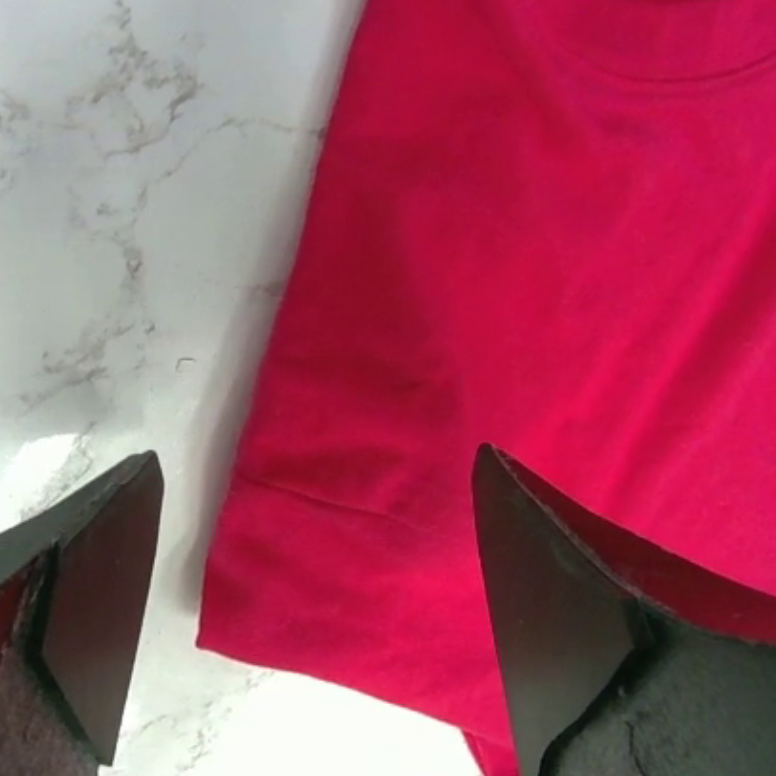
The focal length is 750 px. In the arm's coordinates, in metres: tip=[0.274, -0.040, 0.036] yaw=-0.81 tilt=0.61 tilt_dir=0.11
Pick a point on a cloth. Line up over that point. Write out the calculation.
Cloth: at (609, 250)
Going straight down, the gripper lands at: (269, 418)
Offset right in the picture ≈ 0.089 m
Offset up in the picture ≈ 0.031 m
Picture right, in the arm's axes = (cos(yaw), sin(yaw)) = (cos(-0.81), sin(-0.81)) = (0.689, -0.724)
Picture up, in the arm's axes = (-sin(yaw), cos(yaw)) = (0.724, 0.689)
Move = offset right × picture right + offset up × picture up = 0.089 × (0.689, -0.724) + 0.031 × (0.724, 0.689) = (0.084, -0.043) m
Goal = tip + move = (0.274, -0.040) + (0.084, -0.043) = (0.358, -0.083) m
Length of the move = √(0.084² + (-0.043)²) = 0.094 m
Lined up before moving (within 0.02 m)? 0.094 ≥ 0.02, so no
